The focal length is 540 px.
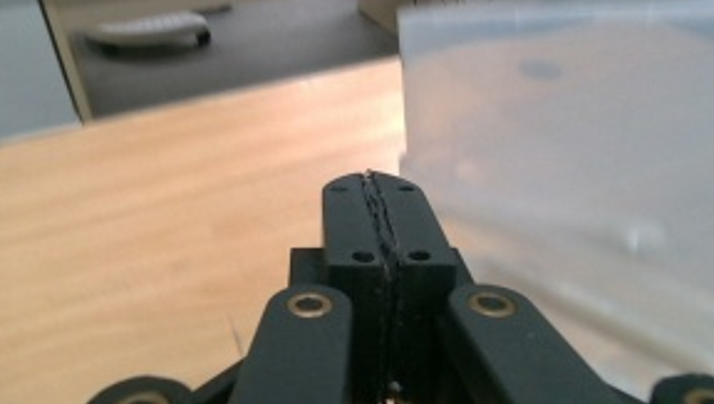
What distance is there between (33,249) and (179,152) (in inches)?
5.49

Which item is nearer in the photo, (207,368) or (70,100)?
(207,368)

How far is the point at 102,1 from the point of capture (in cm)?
127.7

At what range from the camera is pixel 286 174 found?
17.03 inches

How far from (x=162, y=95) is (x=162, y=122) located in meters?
1.29

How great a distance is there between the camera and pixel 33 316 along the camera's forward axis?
31.6 centimetres

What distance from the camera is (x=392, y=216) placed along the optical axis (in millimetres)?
96

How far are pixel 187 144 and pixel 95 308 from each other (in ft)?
0.58

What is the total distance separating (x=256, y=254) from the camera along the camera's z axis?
36.5cm

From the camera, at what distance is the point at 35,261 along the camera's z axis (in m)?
0.35

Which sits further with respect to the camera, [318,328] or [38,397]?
[38,397]

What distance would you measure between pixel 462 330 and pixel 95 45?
2176 millimetres

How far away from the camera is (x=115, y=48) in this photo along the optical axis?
1.91 metres

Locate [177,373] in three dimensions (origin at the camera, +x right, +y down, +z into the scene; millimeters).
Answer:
(-101, 96, 295)

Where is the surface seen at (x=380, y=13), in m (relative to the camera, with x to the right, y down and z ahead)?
(0.087, -0.732, 2.082)

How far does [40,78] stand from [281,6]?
3.929 ft

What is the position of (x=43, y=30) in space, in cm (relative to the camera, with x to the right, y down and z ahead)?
(-75.8, -41.3, 122.3)

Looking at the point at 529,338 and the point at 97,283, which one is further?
the point at 97,283

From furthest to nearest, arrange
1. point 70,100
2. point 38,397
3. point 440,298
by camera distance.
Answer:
1. point 70,100
2. point 38,397
3. point 440,298

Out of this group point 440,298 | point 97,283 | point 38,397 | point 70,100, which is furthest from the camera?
point 70,100

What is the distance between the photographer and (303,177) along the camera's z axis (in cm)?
43.2

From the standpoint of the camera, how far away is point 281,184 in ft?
1.39

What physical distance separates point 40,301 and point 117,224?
0.08 meters
